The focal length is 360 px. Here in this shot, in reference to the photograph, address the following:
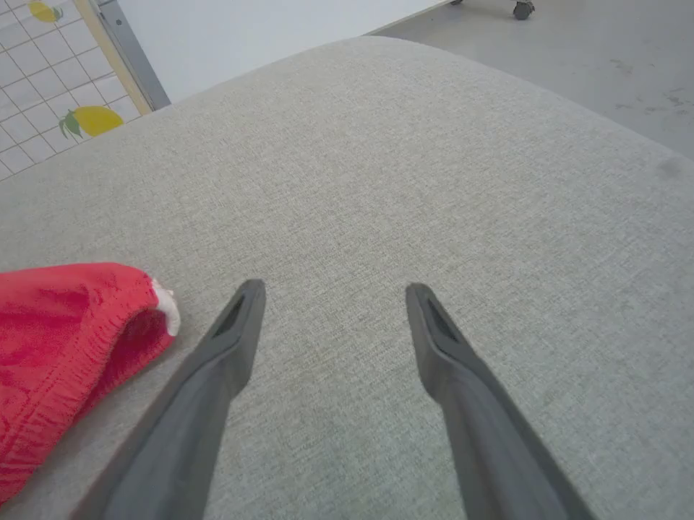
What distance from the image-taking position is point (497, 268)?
177 mm

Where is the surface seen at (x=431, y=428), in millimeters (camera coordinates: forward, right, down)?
(138, 32, 64)

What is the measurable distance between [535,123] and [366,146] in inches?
4.52

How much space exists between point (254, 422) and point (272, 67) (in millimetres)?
350

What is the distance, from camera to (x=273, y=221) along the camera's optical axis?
20.7cm

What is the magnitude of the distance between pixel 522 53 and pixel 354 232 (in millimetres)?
1017

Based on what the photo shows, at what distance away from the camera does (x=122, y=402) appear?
149 mm

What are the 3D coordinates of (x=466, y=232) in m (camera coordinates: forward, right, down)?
(0.191, 0.062, -0.015)

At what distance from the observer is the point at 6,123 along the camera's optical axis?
578 millimetres

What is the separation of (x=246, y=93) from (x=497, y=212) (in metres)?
0.25

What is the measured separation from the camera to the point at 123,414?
14.5cm

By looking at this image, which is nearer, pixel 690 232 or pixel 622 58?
pixel 690 232

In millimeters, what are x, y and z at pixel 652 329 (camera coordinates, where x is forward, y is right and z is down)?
(155, 128, 29)

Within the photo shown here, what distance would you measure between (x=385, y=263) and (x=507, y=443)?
12.3 cm

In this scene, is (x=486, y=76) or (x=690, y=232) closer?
(x=690, y=232)

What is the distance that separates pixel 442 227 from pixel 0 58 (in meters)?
0.77

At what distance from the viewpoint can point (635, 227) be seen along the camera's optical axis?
0.19m

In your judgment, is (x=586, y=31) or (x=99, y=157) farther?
(x=586, y=31)

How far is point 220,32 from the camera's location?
2.636 feet

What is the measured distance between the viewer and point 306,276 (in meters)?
0.18

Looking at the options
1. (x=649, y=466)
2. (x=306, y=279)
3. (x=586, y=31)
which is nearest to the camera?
(x=649, y=466)

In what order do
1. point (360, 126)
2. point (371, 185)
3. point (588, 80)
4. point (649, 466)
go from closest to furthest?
point (649, 466) → point (371, 185) → point (360, 126) → point (588, 80)

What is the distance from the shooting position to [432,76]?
0.30m
